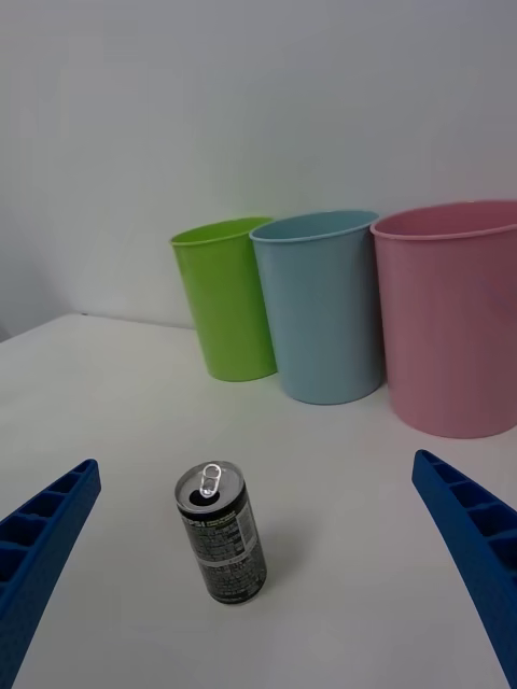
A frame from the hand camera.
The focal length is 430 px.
**How long is the can located at (215, 510), measured along its longest visible side? Tell me briefly.**
Estimated 11.1 cm.

**Which is the closer of the two, the lime green bin located at (220, 273) or the pink bin located at (449, 295)? Tell me briefly.**
The pink bin is closer.

**How broad is the can located at (215, 510)? Tell me briefly.**
Somewhere near 4.9 cm.

**Nearer to camera: the light blue bin located at (320, 291), or the can located at (215, 510)? Tell me briefly.**
Going with the can.

**distance from the light blue bin located at (320, 291) to the pink bin located at (449, 295)? Tell me briefly.**
Straight line: 14.2 cm.

